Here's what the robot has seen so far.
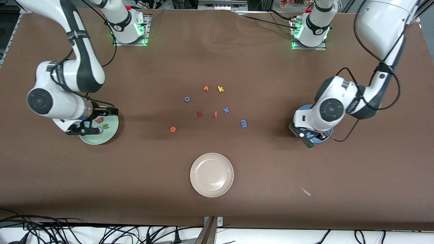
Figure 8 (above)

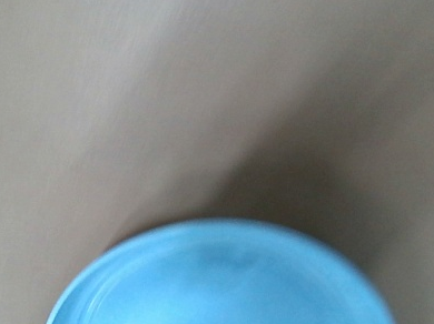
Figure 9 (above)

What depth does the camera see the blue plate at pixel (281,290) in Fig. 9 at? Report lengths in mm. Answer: 230 mm
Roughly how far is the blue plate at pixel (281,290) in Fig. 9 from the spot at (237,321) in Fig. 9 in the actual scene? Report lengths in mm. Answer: 32 mm
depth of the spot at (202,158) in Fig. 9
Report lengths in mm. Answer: 222 mm
